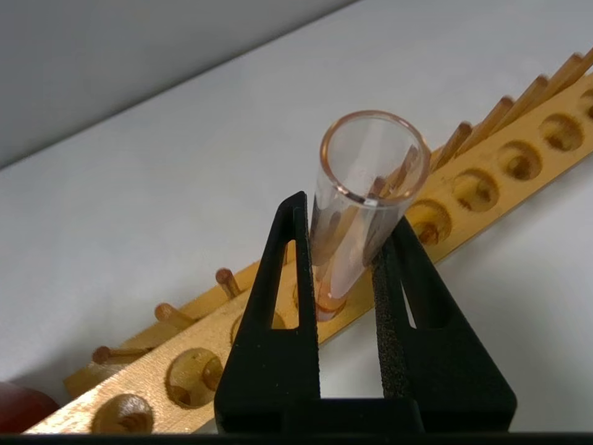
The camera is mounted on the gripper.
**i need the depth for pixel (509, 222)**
about 27.6 centimeters

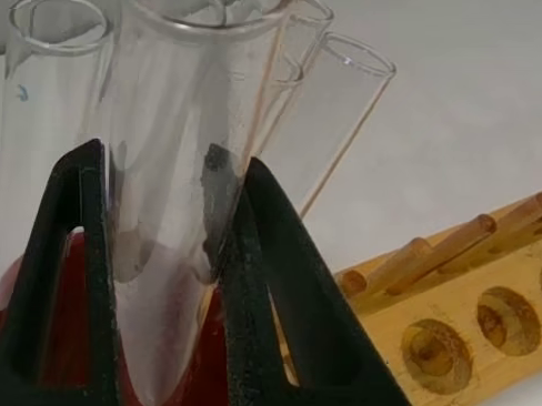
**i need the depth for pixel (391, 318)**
about 22.4 centimeters

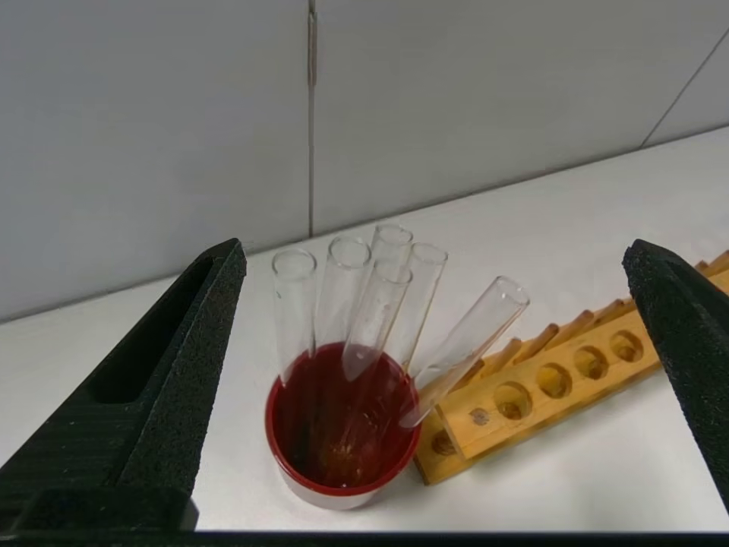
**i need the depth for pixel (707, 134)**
about 56.3 centimeters

